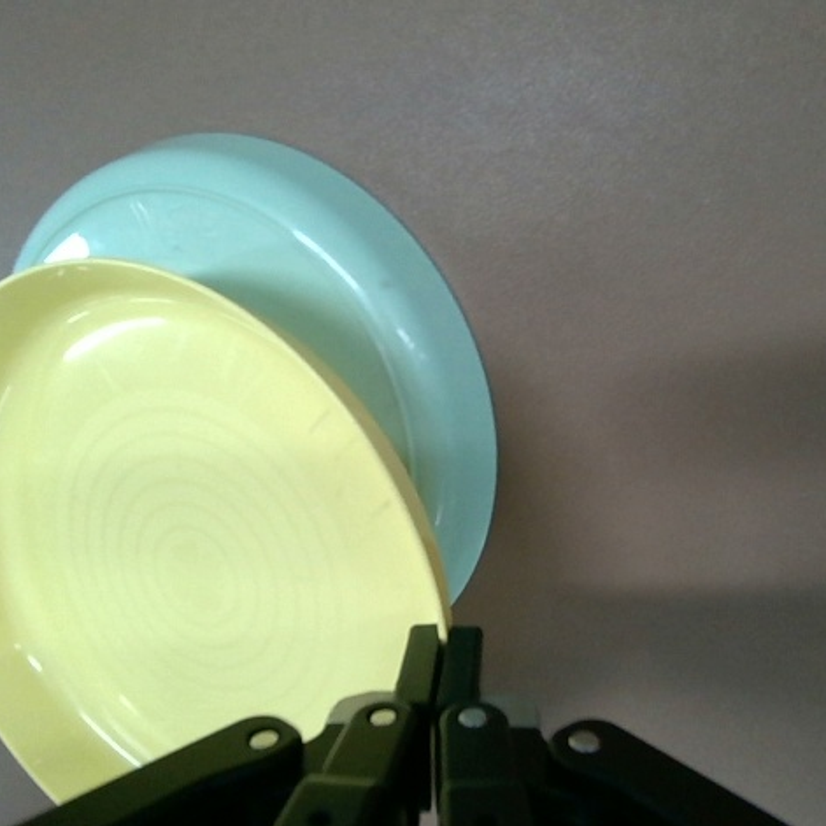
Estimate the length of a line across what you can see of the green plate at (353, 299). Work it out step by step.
Physical size ~ 14.6 cm
Edge pixels: (106, 167), (497, 463)
Apparent size = sqrt((497 - 106)**2 + (463 - 167)**2) = 490 px
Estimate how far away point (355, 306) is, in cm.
18.2
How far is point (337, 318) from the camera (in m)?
0.184
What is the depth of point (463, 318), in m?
0.185
